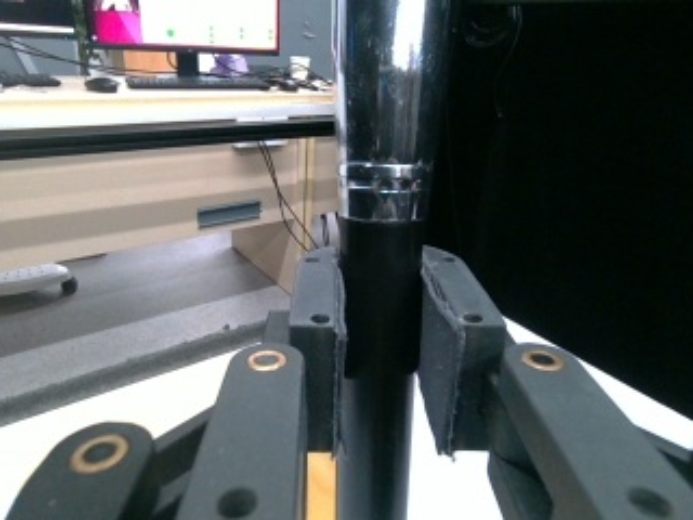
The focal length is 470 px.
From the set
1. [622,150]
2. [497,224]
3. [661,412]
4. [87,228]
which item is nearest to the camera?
[661,412]

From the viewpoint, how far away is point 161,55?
63.03 inches

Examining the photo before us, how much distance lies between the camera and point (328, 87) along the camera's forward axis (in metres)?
1.630

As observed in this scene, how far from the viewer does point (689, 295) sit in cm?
106.8

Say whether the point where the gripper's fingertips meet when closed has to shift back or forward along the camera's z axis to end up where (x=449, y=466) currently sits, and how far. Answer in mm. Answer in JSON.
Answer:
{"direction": "forward", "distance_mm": 225}

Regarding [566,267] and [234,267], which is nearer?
[566,267]

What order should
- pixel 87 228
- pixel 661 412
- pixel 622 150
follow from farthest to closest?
pixel 87 228 > pixel 622 150 > pixel 661 412

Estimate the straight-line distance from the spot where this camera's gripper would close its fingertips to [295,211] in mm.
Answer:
1531

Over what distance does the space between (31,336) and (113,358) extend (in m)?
0.306

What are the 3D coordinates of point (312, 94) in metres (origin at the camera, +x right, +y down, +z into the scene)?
(-0.108, -0.530, 1.496)

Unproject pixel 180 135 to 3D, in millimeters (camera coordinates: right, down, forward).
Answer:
(-354, -266, 987)

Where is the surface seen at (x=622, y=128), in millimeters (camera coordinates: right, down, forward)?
(638, -304, 1105)

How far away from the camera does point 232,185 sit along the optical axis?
1.435 meters

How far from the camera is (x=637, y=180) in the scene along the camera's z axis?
1.104 meters

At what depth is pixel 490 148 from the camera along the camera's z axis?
1416mm

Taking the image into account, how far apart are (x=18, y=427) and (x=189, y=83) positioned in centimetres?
127.5

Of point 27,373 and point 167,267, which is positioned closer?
point 27,373

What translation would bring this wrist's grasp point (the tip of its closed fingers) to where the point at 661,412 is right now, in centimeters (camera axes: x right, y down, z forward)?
(26.4, 12.3, 29.6)

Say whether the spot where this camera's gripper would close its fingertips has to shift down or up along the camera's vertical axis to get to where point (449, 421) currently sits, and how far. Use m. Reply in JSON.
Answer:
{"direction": "down", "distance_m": 0.021}

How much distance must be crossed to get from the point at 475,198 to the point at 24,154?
119.9 centimetres

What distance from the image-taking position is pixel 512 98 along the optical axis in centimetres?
131.8

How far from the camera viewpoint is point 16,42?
158.3 cm

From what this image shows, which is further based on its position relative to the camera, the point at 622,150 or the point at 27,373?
the point at 27,373

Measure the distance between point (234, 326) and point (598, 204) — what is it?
1.144 m

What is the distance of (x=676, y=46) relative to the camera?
39.18 inches

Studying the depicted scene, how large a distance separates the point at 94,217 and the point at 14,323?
1.930ft
